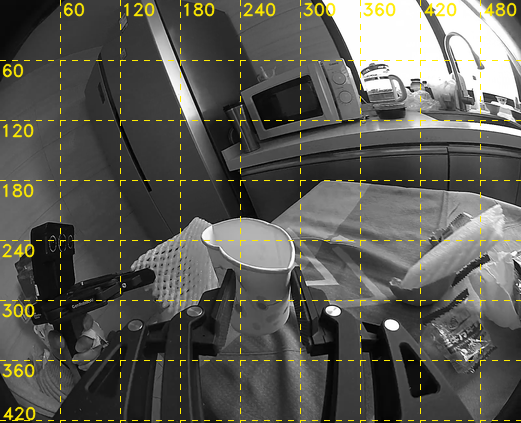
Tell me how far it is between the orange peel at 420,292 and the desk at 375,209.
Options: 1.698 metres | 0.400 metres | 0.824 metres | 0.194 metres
0.194 metres

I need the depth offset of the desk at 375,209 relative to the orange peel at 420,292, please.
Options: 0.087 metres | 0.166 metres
0.166 metres

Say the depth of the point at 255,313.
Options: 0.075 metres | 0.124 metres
0.124 metres

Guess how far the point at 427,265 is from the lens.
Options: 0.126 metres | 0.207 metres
0.126 metres

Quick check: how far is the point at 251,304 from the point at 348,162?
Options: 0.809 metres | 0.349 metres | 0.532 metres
0.532 metres

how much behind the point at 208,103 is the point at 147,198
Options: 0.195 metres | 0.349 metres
0.349 metres

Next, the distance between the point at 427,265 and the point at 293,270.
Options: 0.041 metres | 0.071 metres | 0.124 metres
0.124 metres

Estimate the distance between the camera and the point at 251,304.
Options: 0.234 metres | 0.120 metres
0.120 metres

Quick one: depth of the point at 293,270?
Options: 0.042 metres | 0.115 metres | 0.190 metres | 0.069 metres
0.115 metres

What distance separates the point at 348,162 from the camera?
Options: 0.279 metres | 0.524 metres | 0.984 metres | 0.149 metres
0.524 metres

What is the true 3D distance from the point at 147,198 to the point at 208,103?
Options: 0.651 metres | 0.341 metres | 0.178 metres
0.651 metres

